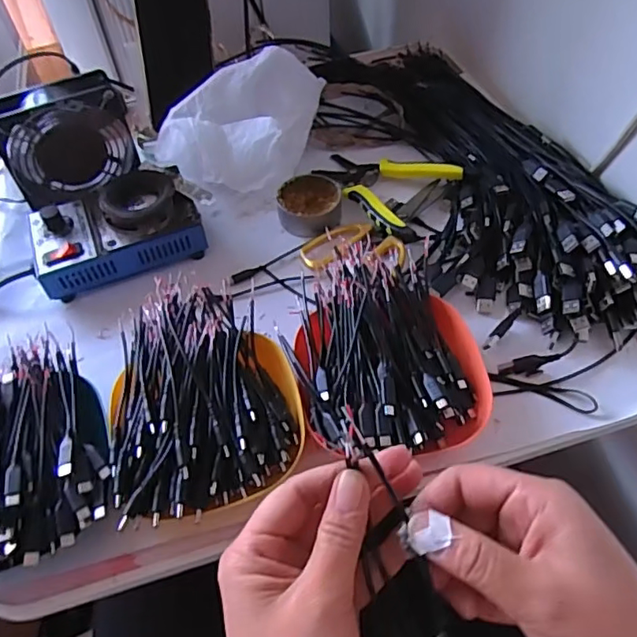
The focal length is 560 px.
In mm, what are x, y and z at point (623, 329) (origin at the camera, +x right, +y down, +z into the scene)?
(247, 9, 455)

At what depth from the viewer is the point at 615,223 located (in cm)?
47.7

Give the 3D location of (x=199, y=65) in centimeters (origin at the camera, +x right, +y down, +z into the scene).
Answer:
(-13.1, -27.7, 61.4)

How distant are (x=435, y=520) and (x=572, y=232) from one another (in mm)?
325

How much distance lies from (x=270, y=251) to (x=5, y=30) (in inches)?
52.80

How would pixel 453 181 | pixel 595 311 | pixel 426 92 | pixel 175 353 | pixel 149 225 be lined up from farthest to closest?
pixel 426 92
pixel 453 181
pixel 149 225
pixel 595 311
pixel 175 353

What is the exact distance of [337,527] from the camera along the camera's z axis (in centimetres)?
25.3

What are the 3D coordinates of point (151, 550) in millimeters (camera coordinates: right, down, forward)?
(-111, 155, 374)

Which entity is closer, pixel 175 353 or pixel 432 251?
pixel 175 353

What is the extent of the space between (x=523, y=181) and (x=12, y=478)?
1.600 feet

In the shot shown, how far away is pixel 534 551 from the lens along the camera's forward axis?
24.5 cm

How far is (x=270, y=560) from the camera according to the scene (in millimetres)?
252

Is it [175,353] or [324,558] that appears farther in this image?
[175,353]

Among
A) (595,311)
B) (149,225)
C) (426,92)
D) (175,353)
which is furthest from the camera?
(426,92)

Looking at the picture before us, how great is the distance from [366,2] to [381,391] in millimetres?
863

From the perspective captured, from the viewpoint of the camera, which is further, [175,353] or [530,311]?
[530,311]

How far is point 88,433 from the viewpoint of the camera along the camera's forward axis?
0.394 metres

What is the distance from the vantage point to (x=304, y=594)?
23.4 centimetres

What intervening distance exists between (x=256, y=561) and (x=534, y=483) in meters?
0.130

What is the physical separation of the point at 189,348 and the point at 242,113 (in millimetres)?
296

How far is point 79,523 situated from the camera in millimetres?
356

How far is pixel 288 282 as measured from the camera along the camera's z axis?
0.518 metres

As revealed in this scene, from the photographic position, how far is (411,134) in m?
0.616
